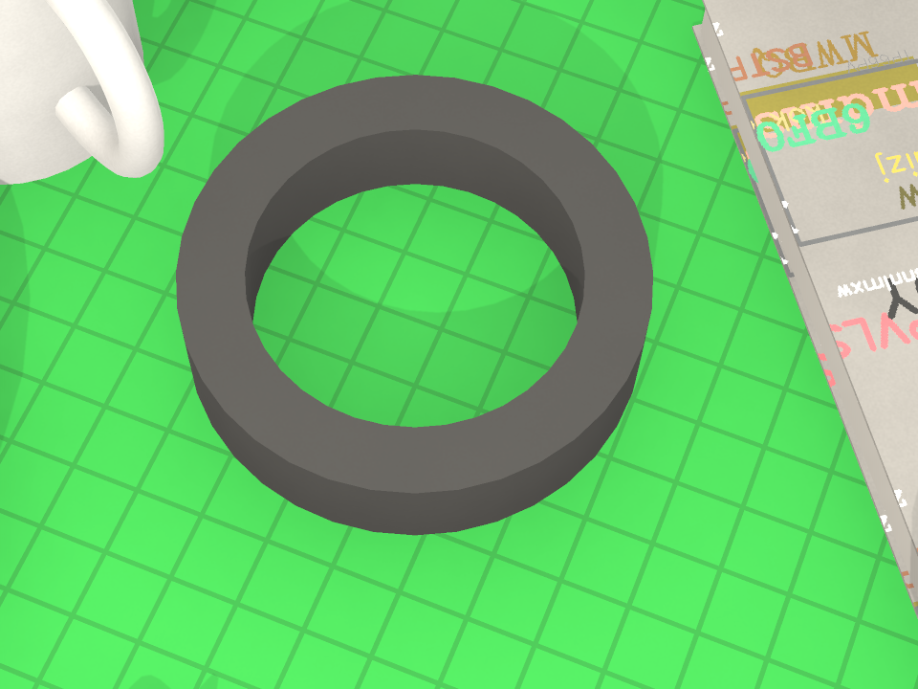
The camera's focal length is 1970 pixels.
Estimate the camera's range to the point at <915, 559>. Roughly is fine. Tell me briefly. The camera sees the point at <915, 559> at a depth of 17 inches.
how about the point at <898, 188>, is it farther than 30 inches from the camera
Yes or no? No
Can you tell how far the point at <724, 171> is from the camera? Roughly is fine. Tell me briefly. The depth of the point at <724, 171> is 19 inches.
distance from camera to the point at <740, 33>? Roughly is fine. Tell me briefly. The distance between the lens and the point at <740, 33> is 19 inches.
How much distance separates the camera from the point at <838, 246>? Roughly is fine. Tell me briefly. The distance from the camera to the point at <838, 246> is 18 inches.
